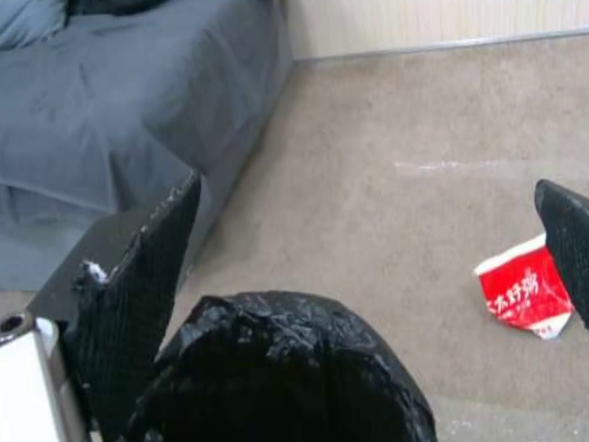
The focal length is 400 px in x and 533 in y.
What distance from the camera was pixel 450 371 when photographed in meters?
0.518

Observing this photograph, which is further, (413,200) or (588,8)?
(588,8)

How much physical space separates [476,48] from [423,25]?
0.146 meters

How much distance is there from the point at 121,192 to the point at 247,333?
0.386 m

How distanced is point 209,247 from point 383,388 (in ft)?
2.000

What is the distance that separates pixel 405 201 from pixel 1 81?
2.863ft

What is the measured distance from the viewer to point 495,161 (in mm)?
728

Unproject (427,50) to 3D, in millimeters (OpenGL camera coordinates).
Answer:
(369, 351, -1060)

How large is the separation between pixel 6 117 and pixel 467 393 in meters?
0.788

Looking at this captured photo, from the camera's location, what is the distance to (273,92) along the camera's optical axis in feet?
3.698

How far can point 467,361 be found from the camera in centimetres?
51.8

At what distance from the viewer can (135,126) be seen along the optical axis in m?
0.607

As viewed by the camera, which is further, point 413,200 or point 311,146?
point 311,146

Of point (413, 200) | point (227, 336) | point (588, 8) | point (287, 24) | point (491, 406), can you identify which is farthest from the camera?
point (287, 24)

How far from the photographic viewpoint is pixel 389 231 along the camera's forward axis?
0.703m

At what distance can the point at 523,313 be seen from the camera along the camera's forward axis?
505 mm

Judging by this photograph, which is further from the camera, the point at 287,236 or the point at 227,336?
the point at 287,236

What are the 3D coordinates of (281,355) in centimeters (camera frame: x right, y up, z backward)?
(-0.9, -7.8, -31.2)

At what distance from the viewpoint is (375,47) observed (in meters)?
1.125

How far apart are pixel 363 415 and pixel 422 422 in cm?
4.7

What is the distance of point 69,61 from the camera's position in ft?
2.768

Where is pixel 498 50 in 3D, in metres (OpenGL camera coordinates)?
(0.517, 0.321, -0.956)

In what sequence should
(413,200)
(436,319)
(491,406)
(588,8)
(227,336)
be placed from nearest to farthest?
(227,336) → (491,406) → (436,319) → (413,200) → (588,8)
